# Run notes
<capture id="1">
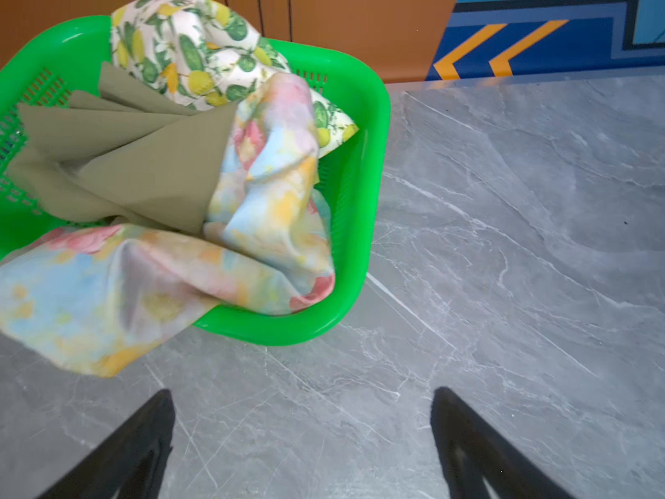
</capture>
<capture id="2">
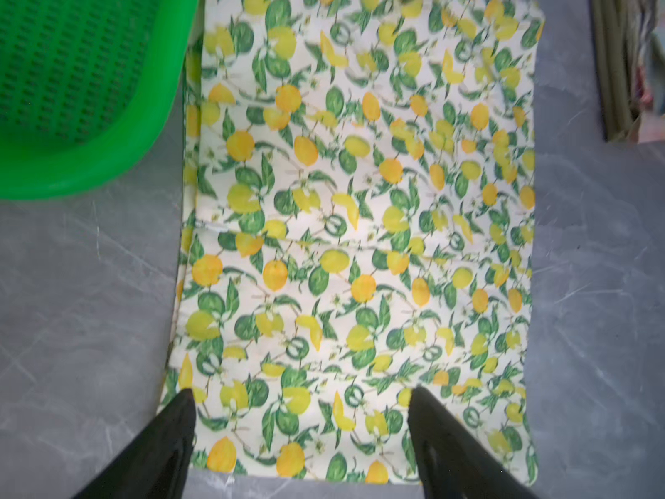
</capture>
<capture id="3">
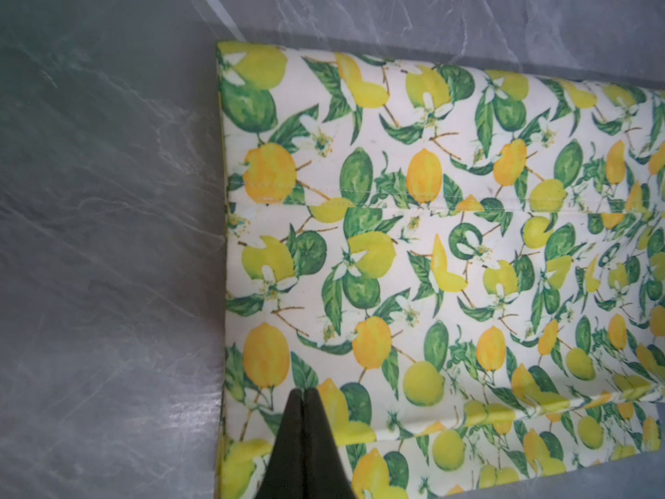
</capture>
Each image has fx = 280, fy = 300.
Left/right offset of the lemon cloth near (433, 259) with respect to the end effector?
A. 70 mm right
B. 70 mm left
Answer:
A.
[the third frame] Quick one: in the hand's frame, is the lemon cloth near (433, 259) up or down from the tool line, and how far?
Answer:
15 mm up
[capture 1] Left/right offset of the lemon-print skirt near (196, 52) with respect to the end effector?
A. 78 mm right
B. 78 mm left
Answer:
B.
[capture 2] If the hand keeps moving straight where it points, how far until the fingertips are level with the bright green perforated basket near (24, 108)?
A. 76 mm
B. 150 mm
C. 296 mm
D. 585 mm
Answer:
B.
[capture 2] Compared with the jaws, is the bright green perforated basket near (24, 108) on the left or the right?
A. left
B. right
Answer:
A.
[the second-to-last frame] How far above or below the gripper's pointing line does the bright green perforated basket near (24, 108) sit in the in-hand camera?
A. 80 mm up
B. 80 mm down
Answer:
A.
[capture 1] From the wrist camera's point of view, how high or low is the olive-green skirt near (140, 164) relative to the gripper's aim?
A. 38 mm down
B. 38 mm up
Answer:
B.
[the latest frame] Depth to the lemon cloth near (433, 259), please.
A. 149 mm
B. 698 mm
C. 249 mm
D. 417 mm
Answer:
A.
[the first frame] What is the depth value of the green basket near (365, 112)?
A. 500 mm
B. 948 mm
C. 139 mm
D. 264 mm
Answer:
D.
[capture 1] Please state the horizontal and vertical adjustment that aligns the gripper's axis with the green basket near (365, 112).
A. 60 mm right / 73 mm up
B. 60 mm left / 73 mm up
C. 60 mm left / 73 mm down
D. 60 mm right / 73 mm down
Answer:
A.
